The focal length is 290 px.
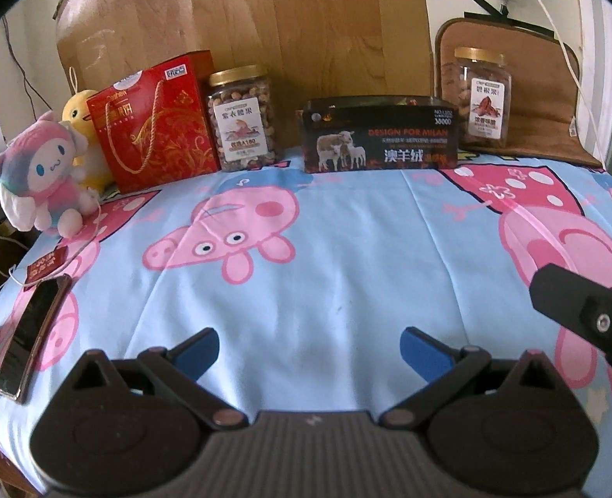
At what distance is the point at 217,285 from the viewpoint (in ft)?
0.721

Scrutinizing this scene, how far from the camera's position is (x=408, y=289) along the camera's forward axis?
0.190 metres

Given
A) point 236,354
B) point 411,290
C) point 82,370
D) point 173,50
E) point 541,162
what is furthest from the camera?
point 173,50

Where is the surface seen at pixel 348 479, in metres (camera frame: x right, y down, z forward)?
(0.007, 0.041, 0.039)

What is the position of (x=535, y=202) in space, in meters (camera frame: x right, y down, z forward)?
(0.260, -0.057, 0.250)

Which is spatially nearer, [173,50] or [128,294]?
[128,294]

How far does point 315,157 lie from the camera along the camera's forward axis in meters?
0.350

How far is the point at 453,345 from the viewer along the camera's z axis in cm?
15.2

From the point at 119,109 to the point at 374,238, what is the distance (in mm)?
425

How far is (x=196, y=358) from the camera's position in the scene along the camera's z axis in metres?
0.107

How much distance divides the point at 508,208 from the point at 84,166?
24.99 inches

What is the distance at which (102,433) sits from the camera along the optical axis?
0.140 ft

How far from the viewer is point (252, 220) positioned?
0.286 m

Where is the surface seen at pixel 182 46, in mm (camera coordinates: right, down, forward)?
(-230, -376, 404)

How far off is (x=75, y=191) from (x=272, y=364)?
44.6cm

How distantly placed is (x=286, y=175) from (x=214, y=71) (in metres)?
0.244

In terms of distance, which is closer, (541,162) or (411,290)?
(411,290)

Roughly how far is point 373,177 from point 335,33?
299mm

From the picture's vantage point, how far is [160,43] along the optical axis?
394mm

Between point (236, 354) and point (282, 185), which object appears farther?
point (282, 185)

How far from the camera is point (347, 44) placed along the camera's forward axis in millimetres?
410

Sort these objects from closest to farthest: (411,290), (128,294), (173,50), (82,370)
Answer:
(82,370)
(411,290)
(128,294)
(173,50)

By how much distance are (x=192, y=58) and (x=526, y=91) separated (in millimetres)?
604
